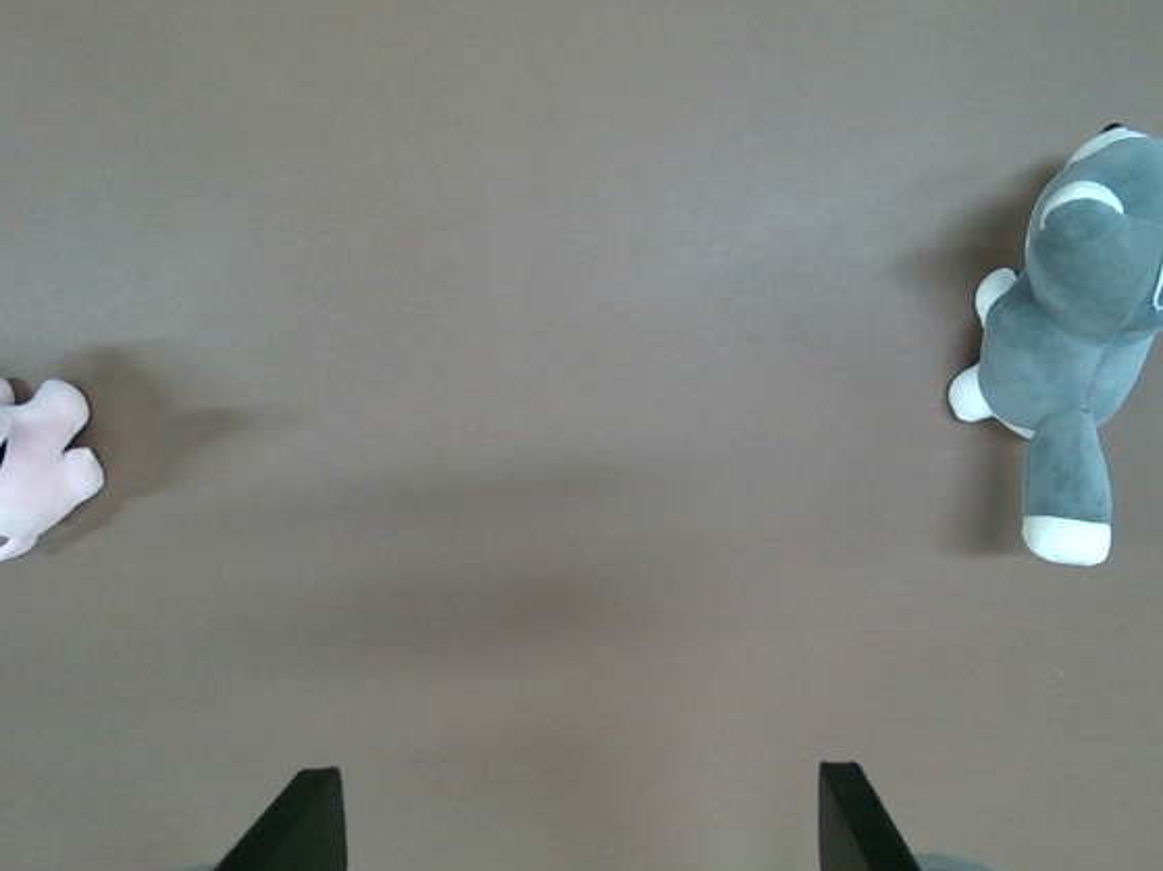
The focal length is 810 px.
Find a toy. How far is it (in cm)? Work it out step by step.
Pixel: (28, 481)
Edges: (34, 396), (34, 543)
Size in the image = 543 - 396 = 147 px
True size ≈ 11.5 cm
Depth = focal length × true size / size in the image = 810 × 11.5 / 147 = 63.4 cm
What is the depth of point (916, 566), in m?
0.631
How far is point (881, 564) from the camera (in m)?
0.632
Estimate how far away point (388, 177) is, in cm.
59.0
